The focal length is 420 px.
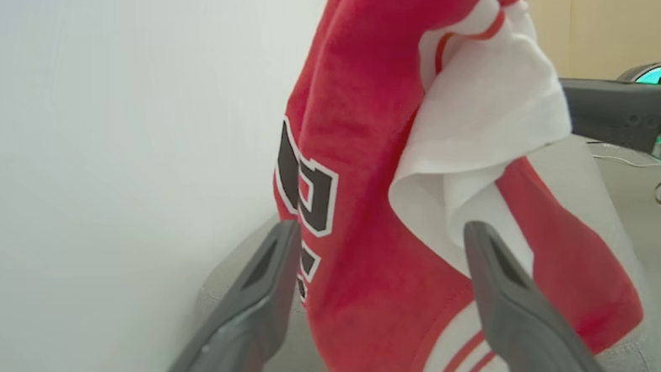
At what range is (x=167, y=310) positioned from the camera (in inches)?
23.18

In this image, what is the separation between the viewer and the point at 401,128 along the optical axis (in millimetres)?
134

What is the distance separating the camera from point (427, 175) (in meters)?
0.135

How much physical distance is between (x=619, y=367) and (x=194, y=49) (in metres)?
0.618

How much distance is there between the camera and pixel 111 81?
49.2 cm

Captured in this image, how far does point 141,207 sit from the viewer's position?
0.542m

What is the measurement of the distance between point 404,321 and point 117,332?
47.6cm

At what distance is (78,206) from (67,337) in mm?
141

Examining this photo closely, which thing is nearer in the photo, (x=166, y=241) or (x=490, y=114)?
(x=490, y=114)

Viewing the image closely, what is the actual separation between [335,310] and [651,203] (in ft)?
4.551

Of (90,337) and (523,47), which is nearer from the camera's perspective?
(523,47)

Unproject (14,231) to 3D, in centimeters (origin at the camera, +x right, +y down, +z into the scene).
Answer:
(-29.5, 4.3, 42.2)

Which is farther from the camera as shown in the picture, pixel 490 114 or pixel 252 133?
pixel 252 133

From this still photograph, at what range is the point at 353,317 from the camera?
0.542 feet

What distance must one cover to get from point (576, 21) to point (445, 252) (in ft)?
5.489

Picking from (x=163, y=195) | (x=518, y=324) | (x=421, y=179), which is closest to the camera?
(x=518, y=324)

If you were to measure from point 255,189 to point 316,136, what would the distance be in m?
0.608

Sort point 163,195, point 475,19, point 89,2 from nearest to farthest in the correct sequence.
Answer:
point 475,19
point 89,2
point 163,195

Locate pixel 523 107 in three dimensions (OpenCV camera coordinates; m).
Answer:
(0.058, -0.023, 0.115)

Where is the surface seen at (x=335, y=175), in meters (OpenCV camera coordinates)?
(0.002, -0.003, 0.138)

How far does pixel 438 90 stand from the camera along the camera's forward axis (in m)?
0.128

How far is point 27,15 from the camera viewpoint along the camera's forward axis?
41.2 cm

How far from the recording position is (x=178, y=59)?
570 mm
